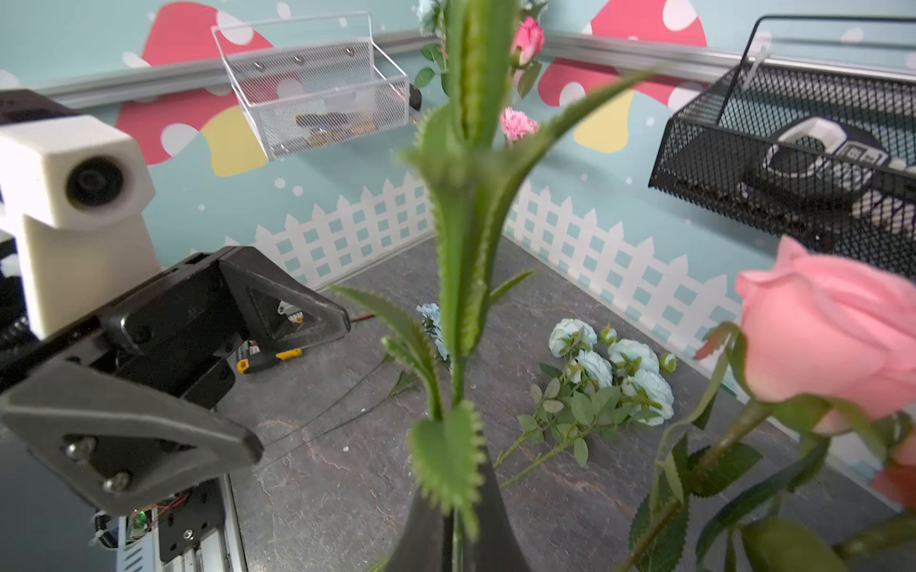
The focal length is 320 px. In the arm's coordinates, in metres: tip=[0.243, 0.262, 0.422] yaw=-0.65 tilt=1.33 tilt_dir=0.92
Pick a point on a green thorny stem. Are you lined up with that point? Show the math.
Green thorny stem: at (755, 413)
Going straight down, the gripper lands at: (452, 459)
Offset right in the picture ~ 0.122 m
Offset up in the picture ~ 0.026 m
Picture right, in the arm's axes = (cos(yaw), sin(yaw)) = (cos(-0.65), sin(-0.65)) = (0.796, -0.605)
Picture up, in the arm's axes = (-sin(yaw), cos(yaw)) = (0.605, 0.796)
Move = offset right * picture right + offset up * picture up = 0.122 * (0.796, -0.605) + 0.026 * (0.605, 0.796) = (0.113, -0.053) m
Target = tip + move = (0.243, 0.262) + (0.113, -0.053) = (0.356, 0.209) m
Distance to move = sqrt(0.113**2 + (-0.053)**2) = 0.125 m
Lined up (within 0.02 m)? 0.125 >= 0.02, so no
